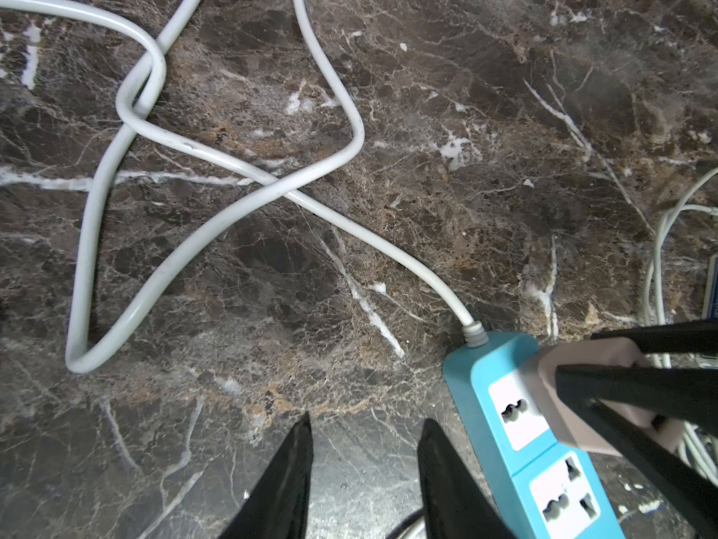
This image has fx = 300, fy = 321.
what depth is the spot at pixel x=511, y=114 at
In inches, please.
9.3 in.
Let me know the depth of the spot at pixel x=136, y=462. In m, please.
Estimated at 0.152 m.
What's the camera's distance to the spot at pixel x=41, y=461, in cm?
I'd say 14.4 cm.
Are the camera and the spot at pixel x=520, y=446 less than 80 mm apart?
No.
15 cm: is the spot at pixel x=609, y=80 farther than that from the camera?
Yes.
